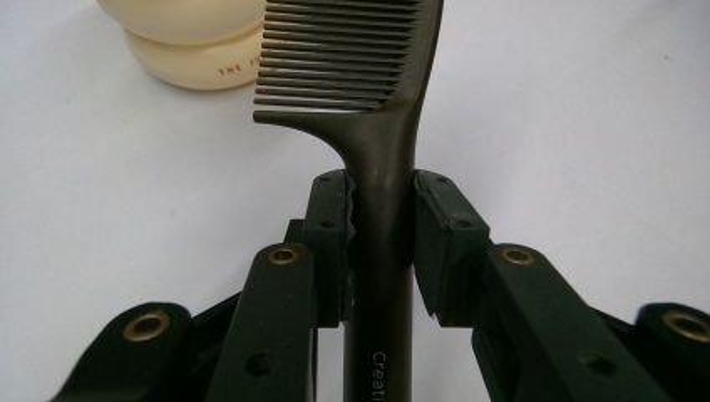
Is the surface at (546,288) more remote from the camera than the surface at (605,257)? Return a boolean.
false

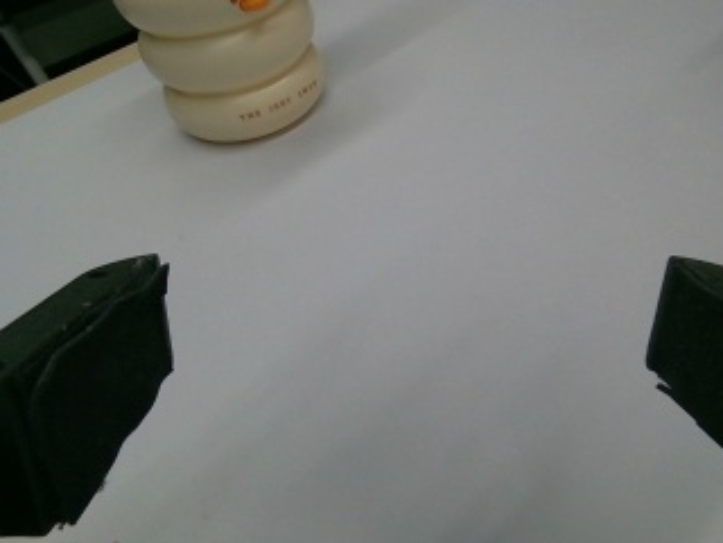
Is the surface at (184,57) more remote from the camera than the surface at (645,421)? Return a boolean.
true

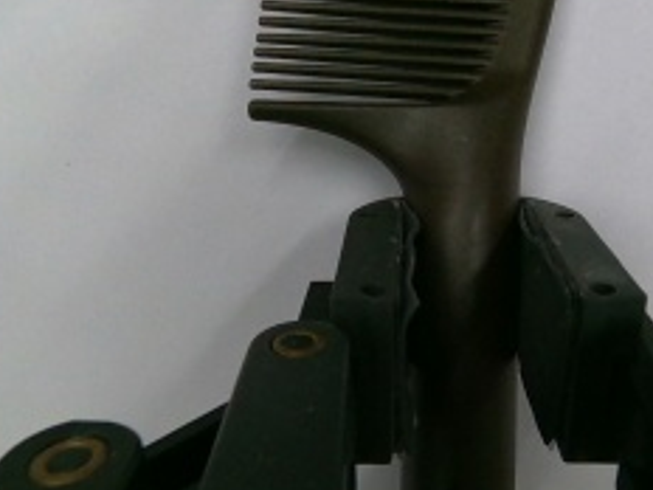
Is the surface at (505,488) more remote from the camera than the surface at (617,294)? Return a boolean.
true

